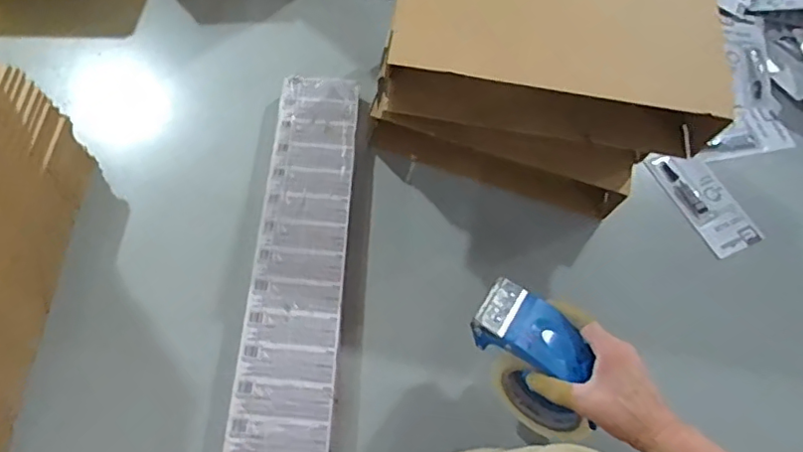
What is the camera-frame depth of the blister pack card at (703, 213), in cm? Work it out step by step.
Opposite edges: (661, 156), (738, 253)
True size across the line of sight ≈ 17.3 cm
Size in pixels = √((738 − 661)² + (253 − 156)²) = 124 px
Focal length ≈ 550 px
Depth = focal length × true size ÷ size in pixels = 550 × 17.3 ÷ 124 = 76.7 cm
